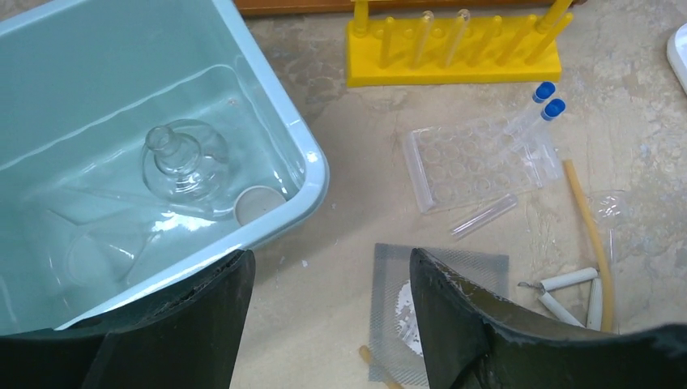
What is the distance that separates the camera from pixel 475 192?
353 mm

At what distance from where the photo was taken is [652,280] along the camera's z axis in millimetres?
335

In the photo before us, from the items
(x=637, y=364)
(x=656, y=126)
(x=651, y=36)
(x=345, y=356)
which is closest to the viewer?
(x=637, y=364)

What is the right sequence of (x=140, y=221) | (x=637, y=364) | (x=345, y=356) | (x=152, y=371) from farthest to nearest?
(x=140, y=221) → (x=345, y=356) → (x=152, y=371) → (x=637, y=364)

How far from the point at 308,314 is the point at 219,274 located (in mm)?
230

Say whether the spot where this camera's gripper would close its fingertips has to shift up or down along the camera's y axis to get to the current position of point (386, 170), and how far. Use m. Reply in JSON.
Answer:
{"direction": "up", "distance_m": 0.052}

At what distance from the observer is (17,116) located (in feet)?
0.905

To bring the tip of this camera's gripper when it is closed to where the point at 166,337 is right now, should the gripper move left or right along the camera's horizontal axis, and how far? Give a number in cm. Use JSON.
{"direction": "left", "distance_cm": 3.3}

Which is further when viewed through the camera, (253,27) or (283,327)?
(253,27)

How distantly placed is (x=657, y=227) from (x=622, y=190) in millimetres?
48

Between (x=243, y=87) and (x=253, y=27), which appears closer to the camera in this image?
(x=243, y=87)

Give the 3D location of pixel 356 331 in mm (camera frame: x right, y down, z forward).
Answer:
(8, 123, 320)

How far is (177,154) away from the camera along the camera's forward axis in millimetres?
285

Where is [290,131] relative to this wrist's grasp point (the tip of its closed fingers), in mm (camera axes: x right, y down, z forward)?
(-28, -64, 63)

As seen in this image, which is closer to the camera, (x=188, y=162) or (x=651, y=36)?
(x=188, y=162)

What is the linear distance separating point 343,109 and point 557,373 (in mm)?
350

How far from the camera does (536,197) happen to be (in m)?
0.354

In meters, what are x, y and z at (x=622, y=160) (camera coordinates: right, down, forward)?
(0.290, -0.039, 0.364)

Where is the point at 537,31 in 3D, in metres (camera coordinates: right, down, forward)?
(0.210, -0.185, 0.383)

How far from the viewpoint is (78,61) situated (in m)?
0.264

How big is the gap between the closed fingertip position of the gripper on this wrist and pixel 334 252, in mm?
192

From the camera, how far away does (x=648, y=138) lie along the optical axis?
0.371 metres

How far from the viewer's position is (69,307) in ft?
1.041

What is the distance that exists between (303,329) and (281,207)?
0.166 metres

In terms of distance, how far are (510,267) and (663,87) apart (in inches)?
10.89

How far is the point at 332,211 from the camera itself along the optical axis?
348 mm

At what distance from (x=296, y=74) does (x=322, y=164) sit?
21.8 centimetres
